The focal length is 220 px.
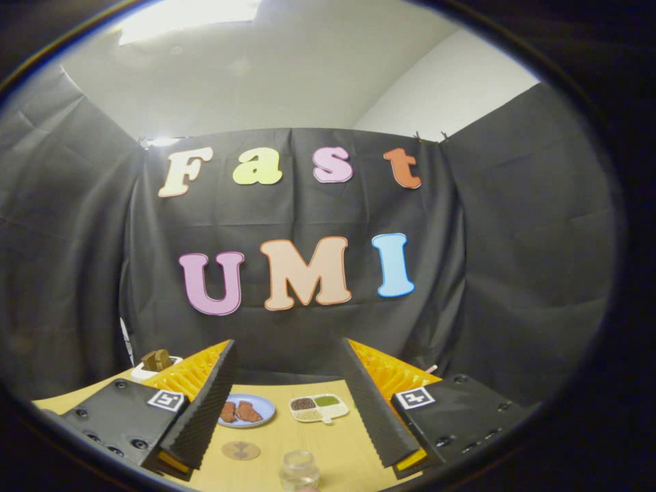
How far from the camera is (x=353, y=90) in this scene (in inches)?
69.16

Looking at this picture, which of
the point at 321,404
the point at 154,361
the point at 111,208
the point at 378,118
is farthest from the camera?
the point at 378,118

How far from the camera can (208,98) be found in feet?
4.990

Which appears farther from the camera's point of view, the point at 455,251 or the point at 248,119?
the point at 248,119

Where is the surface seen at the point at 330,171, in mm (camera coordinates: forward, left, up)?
(981, -20, 394)

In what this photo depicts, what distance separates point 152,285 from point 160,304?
107 mm

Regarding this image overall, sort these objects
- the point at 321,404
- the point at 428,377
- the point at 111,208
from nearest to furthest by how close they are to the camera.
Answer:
the point at 428,377 < the point at 321,404 < the point at 111,208

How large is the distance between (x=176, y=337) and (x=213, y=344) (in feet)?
0.596

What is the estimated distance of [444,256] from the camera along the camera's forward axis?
902 millimetres

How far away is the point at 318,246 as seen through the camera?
885 mm

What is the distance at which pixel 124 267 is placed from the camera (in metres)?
0.759

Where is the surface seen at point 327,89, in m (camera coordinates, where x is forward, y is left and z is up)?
(1.727, -0.083, 1.820)

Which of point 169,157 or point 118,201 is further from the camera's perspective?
point 169,157

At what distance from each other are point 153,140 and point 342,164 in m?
1.198

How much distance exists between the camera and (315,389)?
0.634m

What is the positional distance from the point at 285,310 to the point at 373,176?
30.65 inches

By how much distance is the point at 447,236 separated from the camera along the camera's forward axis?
0.918 metres

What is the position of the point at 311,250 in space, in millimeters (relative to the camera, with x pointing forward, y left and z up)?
(882, 63, -20)

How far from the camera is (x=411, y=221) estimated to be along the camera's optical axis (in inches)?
37.42

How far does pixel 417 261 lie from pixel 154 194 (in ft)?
4.291

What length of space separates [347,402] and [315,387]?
174mm

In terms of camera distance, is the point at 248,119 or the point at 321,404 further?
the point at 248,119

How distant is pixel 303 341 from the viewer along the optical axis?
0.814 metres
